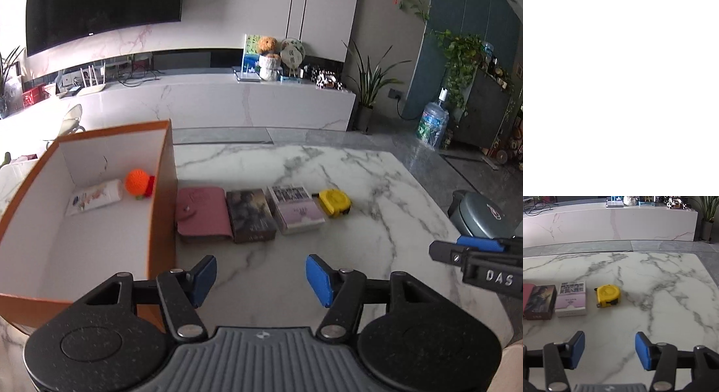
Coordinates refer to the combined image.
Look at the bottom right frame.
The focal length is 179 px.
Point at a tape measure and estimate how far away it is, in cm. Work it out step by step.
Position in the image: (609, 296)
Opposite edges: (596, 297), (620, 294)
Apparent size = sqrt((620 - 596)^2 + (297 - 294)^2) = 24 px
Physical size: about 5.1 cm
Distance = focal length * physical size / apparent size = 179 * 5.1 / 24 = 38.0 cm
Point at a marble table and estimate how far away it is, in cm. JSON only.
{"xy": [673, 287], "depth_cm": 42.1}
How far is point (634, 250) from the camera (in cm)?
142.3
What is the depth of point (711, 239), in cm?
161.8
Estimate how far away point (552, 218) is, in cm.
141.6
